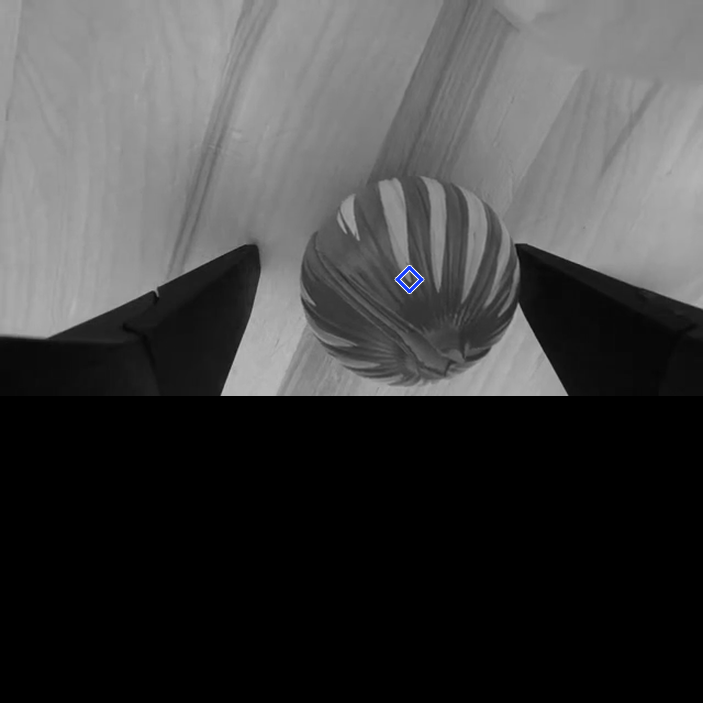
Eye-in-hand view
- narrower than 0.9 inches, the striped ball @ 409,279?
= Nope.
